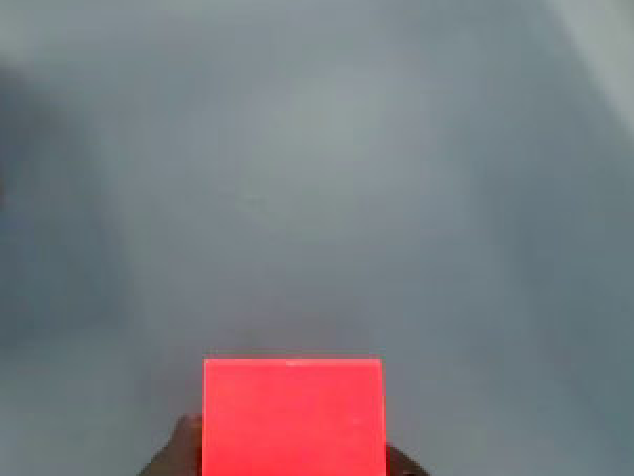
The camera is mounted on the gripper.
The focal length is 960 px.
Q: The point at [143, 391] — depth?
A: 18.0cm
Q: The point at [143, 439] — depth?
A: 17.6cm
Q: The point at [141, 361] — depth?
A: 18.2cm
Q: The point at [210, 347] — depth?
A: 18.6cm
